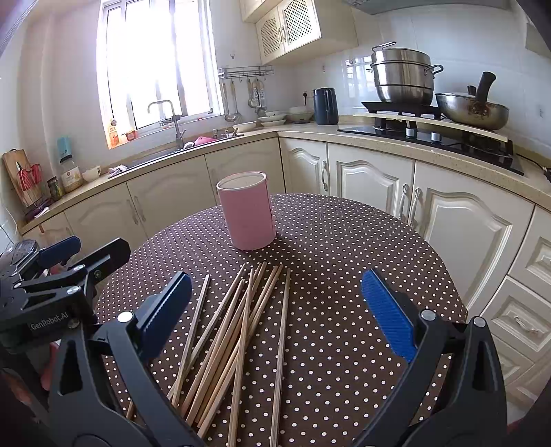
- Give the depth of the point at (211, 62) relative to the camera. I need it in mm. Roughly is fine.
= 1341
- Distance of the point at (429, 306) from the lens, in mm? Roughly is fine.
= 188
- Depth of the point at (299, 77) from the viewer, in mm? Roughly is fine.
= 1608
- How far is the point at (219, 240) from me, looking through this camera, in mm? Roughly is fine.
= 392
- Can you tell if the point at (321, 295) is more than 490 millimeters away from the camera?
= no
